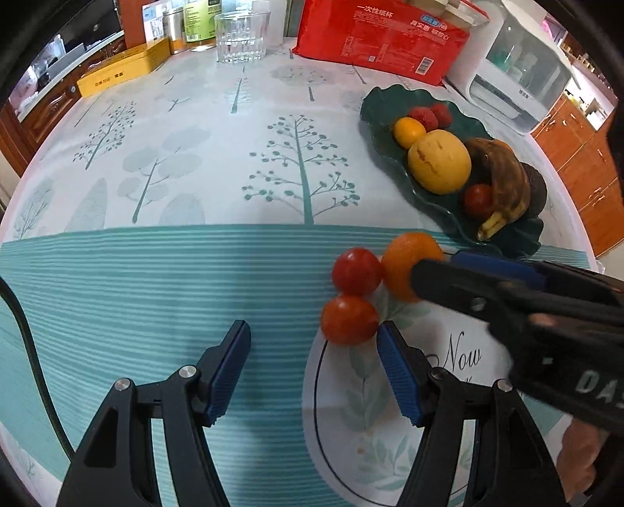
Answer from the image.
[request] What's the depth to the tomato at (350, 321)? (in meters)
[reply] 0.112 m.
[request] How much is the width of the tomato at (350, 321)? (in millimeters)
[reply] 30 mm.
